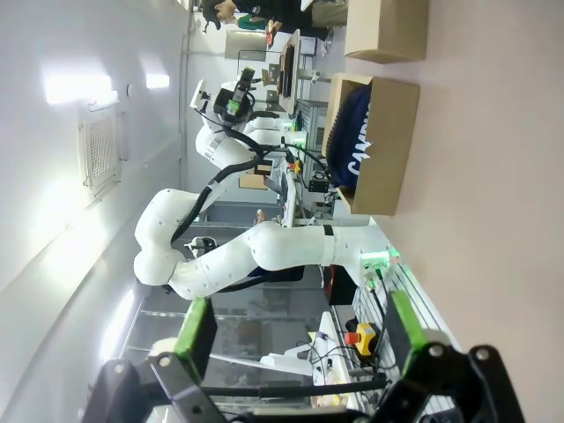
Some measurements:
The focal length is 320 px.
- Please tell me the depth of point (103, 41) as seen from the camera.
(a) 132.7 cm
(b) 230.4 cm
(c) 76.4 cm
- b
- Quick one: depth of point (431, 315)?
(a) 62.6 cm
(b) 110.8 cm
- a
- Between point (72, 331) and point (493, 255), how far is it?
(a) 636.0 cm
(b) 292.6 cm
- b
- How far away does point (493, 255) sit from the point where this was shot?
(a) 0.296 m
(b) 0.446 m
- a
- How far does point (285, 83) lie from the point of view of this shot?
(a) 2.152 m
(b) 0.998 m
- a
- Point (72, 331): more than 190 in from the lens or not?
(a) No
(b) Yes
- a
